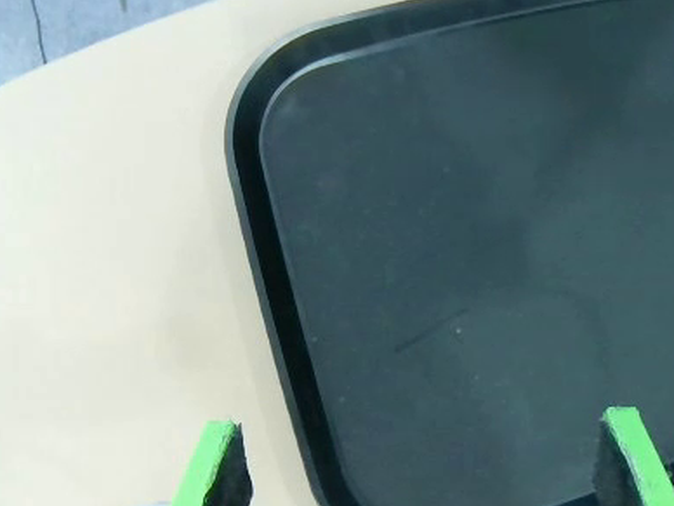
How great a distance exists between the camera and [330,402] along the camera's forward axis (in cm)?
27.9

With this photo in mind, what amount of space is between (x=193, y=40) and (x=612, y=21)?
222 mm

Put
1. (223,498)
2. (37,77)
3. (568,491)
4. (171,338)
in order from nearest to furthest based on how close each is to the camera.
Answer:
(223,498), (568,491), (171,338), (37,77)

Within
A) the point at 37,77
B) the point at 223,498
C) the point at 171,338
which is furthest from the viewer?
the point at 37,77

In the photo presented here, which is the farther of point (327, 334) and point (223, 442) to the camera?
point (327, 334)

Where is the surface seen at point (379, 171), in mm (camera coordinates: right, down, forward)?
(20, -38, 293)

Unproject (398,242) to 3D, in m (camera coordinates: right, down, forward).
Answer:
(0.028, -0.005, 0.287)

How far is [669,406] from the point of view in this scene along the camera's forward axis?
26.3cm

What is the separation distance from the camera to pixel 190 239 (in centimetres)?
30.0

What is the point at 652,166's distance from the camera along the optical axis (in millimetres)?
282

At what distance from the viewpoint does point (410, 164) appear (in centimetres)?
29.2

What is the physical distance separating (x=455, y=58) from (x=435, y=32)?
0.02 metres

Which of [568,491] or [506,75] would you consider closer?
[568,491]

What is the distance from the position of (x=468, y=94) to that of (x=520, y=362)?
0.13 metres

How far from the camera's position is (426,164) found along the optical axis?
0.29 metres

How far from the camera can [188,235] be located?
0.985ft

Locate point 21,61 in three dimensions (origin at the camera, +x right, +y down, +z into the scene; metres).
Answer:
(-0.748, -0.439, 1.303)

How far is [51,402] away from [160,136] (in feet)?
0.48

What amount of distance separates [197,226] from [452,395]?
0.14 metres

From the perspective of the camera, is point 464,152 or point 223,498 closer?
point 223,498

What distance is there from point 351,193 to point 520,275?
87 mm

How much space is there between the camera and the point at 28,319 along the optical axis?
0.989 ft

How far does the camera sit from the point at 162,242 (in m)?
0.30
